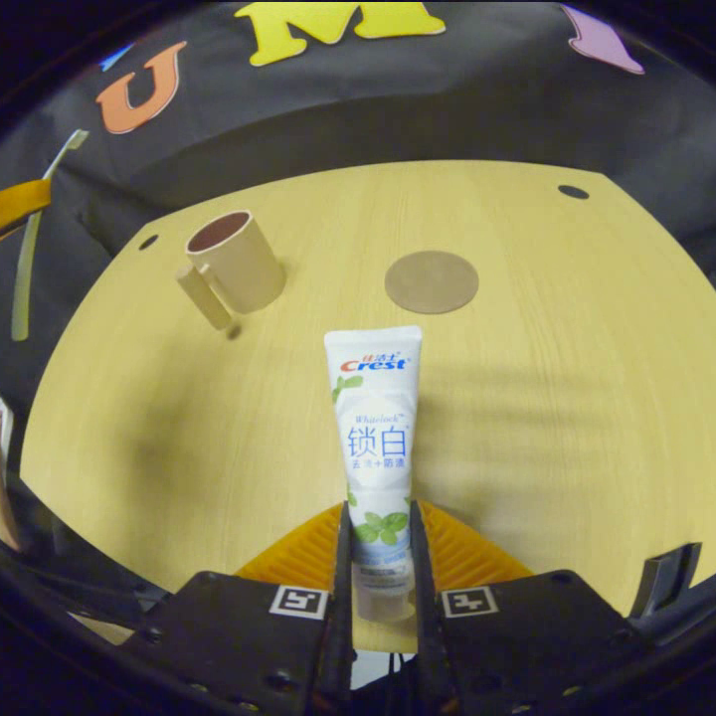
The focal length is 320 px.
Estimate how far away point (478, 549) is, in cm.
9.1
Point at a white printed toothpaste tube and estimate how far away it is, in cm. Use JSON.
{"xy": [373, 356], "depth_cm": 12.5}
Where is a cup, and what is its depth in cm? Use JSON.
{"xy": [232, 279], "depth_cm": 25.5}
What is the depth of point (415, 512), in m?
0.12
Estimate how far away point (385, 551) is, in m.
0.11
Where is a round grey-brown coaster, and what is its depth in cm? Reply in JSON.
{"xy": [431, 276], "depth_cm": 29.1}
